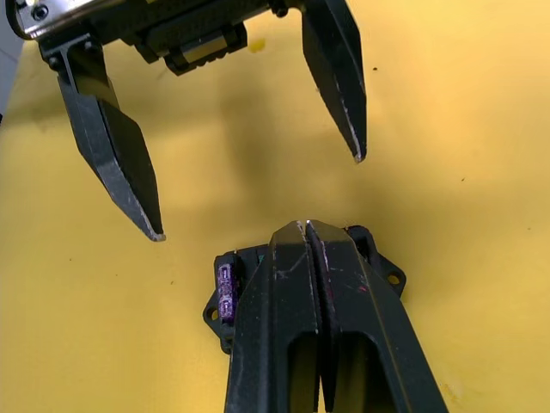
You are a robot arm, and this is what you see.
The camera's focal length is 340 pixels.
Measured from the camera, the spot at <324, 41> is 11.5 centimetres away.
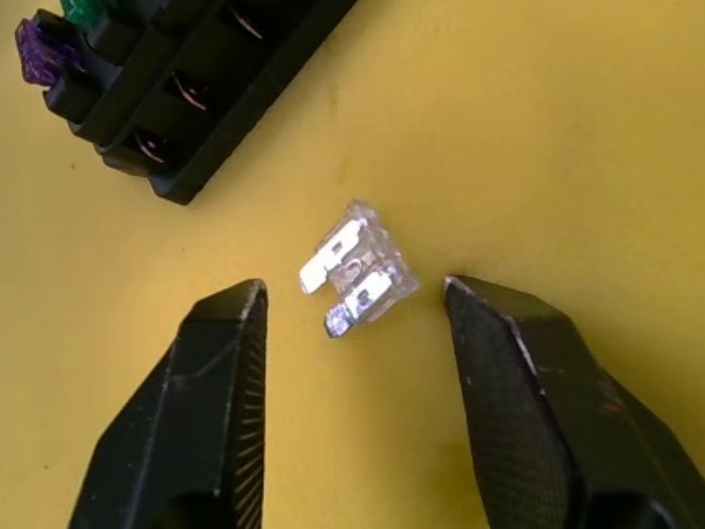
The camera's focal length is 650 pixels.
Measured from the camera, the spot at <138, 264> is 15.5 centimetres away.
